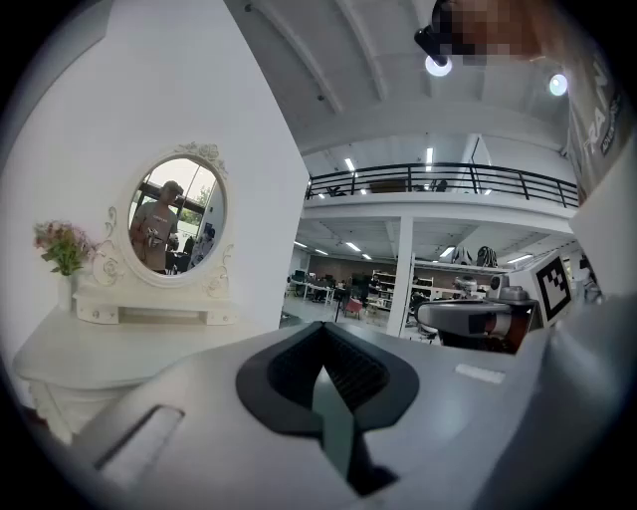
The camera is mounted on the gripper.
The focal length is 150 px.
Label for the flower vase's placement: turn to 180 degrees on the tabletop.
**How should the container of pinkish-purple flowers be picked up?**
Grip the vase gently around its body and keep it upright so the blooms aren't crushed.

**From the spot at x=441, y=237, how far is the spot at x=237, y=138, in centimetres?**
434

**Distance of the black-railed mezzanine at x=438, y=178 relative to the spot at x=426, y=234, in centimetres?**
135

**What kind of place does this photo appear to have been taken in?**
It looks like a large, open indoor workspace or lab with a high white ceiling and an upper level.

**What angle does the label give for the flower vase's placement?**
The label says the vase should be turned to 180 degrees.

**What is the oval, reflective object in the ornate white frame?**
A mirror

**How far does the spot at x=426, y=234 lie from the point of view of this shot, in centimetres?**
325

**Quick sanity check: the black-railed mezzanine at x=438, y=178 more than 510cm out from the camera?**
No.

